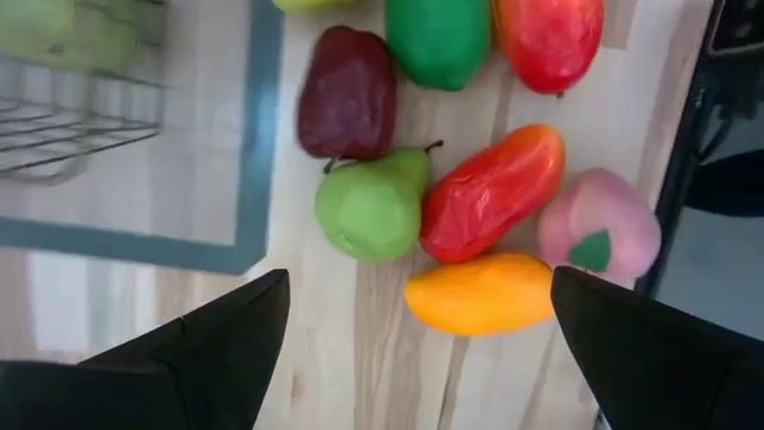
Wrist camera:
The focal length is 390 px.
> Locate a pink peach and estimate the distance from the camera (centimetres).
(601, 225), 23.6 cm
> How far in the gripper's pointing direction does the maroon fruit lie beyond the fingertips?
14.6 cm
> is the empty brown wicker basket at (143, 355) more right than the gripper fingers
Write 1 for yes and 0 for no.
I don't see the empty brown wicker basket anywhere in the frame.
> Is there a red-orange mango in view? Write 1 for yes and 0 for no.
1
